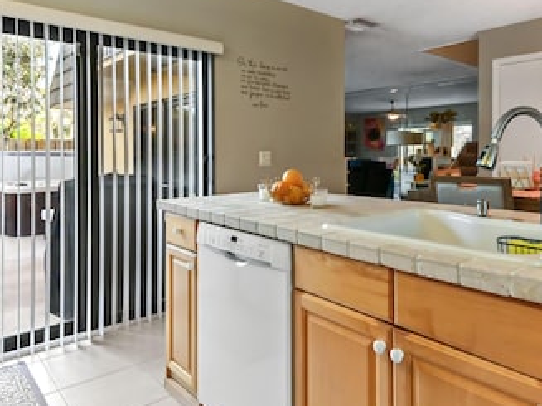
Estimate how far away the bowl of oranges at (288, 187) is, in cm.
190.8
